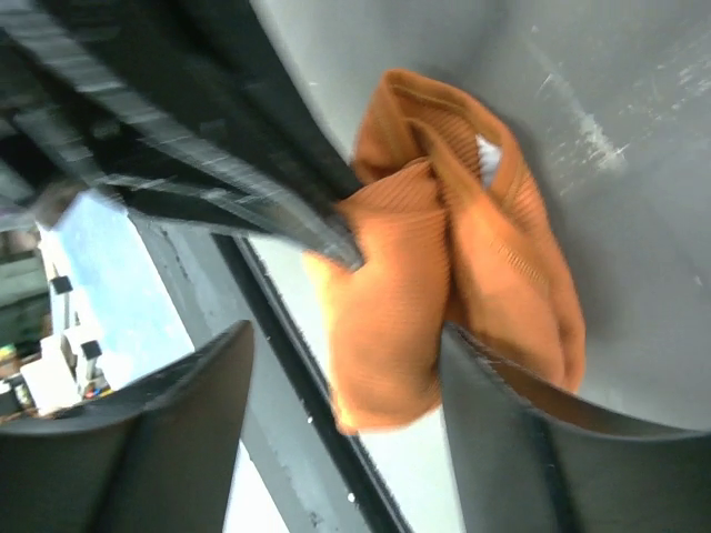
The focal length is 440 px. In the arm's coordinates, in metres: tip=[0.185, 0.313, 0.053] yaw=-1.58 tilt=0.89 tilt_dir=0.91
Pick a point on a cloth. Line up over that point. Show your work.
Cloth: pixel (460, 249)
Where the gripper would land: (344, 329)
Offset right in the picture ≈ 0.030 m
Offset up in the picture ≈ 0.031 m
Picture right, in the arm's axes = (cos(yaw), sin(yaw)) = (cos(-1.58), sin(-1.58)) = (-0.009, -1.000)
Picture up, in the arm's axes = (-sin(yaw), cos(yaw)) = (1.000, -0.009)
Move = offset right × picture right + offset up × picture up = 0.030 × (-0.009, -1.000) + 0.031 × (1.000, -0.009) = (0.031, -0.030) m
Target = tip + move = (0.185, 0.313) + (0.031, -0.030) = (0.216, 0.283) m
Length of the move = √(0.031² + (-0.030)²) = 0.043 m
Lined up before the move (within 0.02 m)? 0.043 ≥ 0.02, so no
